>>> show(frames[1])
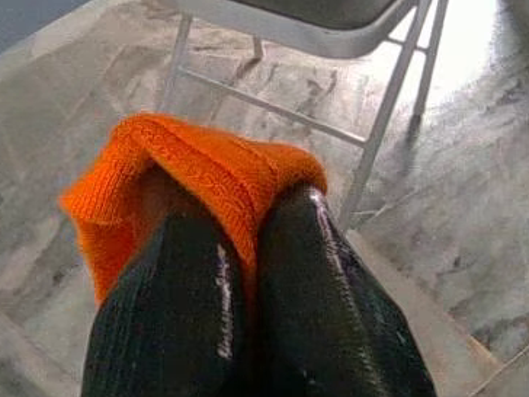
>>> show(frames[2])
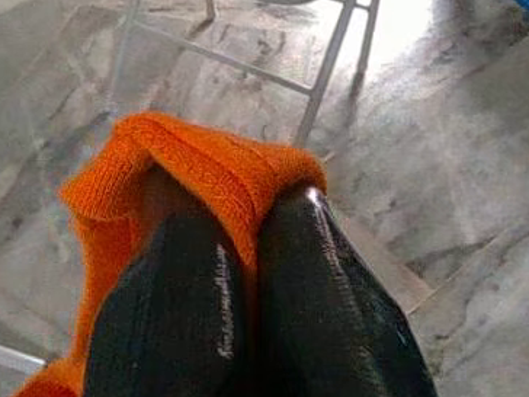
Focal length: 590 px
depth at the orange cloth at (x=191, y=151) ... 80 millimeters
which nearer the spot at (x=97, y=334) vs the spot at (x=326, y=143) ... The spot at (x=97, y=334)
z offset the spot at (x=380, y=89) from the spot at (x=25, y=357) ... 446 millimeters
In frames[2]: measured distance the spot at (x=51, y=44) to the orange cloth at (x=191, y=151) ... 1290 millimeters
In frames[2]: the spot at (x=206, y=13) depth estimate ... 1340 millimeters
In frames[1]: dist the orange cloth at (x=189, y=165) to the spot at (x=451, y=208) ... 1025 millimeters
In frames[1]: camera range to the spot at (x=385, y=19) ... 784 millimeters
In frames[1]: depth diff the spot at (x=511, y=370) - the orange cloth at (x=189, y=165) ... 793 millimeters
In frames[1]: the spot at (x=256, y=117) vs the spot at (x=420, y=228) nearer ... The spot at (x=420, y=228)
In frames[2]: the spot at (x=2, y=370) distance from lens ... 795 millimeters
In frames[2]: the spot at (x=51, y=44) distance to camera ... 1237 millimeters
